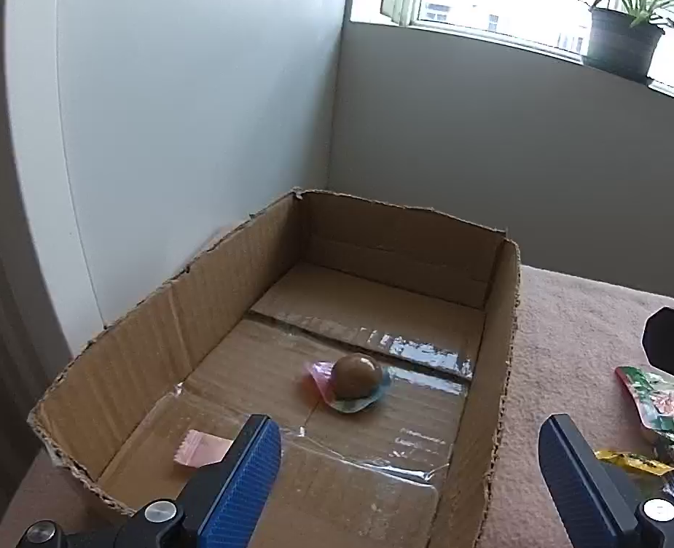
I need to know: is pixel (167,53) over 100 mm from the camera?
yes
What depth would a depth sensor at the camera report for pixel (426,404) in millimetres?
Somewhere near 235 mm.
Relative to the camera, is pixel (598,103) nearer than pixel (599,332)?
no
